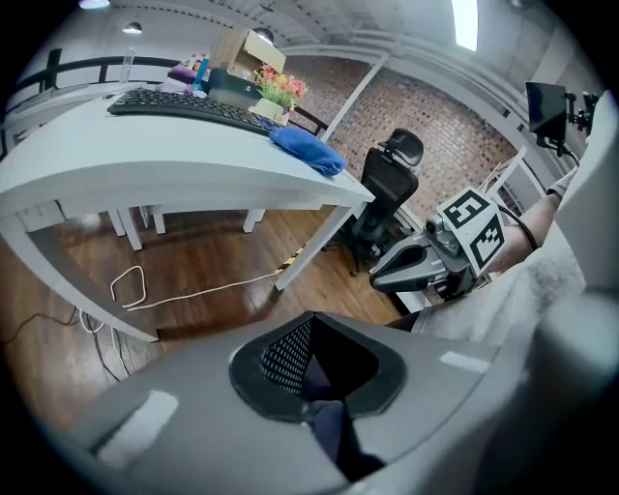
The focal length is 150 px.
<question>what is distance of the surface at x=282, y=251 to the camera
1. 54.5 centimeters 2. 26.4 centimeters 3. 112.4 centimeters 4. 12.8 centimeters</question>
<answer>3. 112.4 centimeters</answer>
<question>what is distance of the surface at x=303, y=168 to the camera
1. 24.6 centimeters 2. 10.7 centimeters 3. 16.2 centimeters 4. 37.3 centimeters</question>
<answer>1. 24.6 centimeters</answer>
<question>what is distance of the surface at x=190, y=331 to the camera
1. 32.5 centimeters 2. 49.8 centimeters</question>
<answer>2. 49.8 centimeters</answer>
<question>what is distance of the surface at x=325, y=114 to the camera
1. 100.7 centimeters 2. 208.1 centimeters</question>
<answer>2. 208.1 centimeters</answer>
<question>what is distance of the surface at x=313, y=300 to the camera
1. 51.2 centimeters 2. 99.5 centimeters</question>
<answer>2. 99.5 centimeters</answer>
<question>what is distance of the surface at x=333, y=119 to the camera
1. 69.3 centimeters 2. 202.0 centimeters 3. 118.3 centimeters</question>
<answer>2. 202.0 centimeters</answer>
